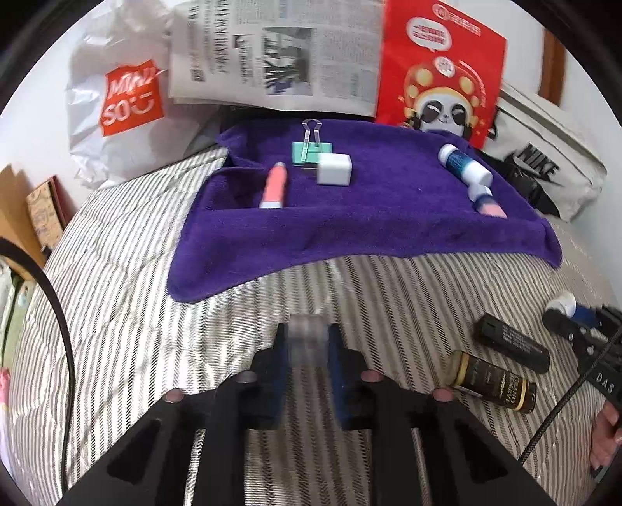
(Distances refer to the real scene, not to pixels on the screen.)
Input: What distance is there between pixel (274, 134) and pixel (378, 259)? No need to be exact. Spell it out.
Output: eight inches
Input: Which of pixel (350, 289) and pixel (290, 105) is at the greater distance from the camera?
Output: pixel (290, 105)
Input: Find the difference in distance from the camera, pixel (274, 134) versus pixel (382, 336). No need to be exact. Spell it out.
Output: five inches
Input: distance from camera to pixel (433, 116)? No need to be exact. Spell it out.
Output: eleven inches
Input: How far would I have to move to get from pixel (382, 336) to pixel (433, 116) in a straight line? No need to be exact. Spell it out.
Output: thirteen inches
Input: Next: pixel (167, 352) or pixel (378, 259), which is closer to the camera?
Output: pixel (167, 352)
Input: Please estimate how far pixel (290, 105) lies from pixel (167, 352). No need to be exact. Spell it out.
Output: eleven inches
